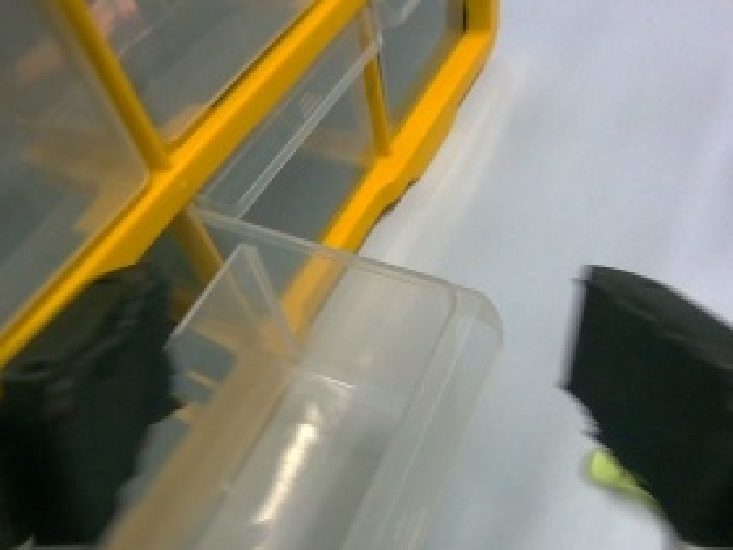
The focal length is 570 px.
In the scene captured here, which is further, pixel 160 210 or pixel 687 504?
pixel 160 210

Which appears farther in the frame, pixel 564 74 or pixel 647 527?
pixel 564 74

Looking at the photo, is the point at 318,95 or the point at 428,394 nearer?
the point at 428,394

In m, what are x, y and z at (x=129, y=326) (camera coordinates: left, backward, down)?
(0.033, -0.076, 0.007)

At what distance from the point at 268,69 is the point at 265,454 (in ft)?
0.493

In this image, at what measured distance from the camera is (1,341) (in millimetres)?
133

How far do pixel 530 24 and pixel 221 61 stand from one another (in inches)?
11.22

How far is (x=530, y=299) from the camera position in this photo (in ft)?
0.855

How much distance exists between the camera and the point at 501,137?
1.086ft

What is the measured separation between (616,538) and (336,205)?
6.82 inches

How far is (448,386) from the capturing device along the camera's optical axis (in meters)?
0.131

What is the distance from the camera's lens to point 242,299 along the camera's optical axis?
0.585 feet

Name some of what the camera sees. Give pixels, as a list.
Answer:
- clear drawer (312, 412)

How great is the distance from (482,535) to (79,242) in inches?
6.49

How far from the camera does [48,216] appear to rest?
138 mm

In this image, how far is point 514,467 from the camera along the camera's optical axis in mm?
216

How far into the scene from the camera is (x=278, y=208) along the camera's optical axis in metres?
0.229

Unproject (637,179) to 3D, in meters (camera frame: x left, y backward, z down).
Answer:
(-0.134, -0.296, -0.048)
